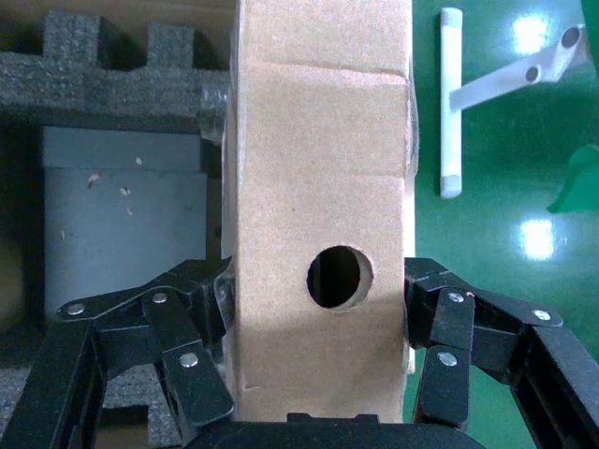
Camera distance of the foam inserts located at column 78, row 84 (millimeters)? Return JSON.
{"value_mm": 332}
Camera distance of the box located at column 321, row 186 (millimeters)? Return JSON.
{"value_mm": 119}
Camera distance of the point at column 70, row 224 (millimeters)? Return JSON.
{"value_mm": 419}
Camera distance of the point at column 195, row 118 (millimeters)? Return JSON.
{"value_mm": 365}
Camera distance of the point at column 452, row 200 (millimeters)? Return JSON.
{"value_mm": 1244}
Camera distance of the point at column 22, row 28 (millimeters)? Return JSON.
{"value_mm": 366}
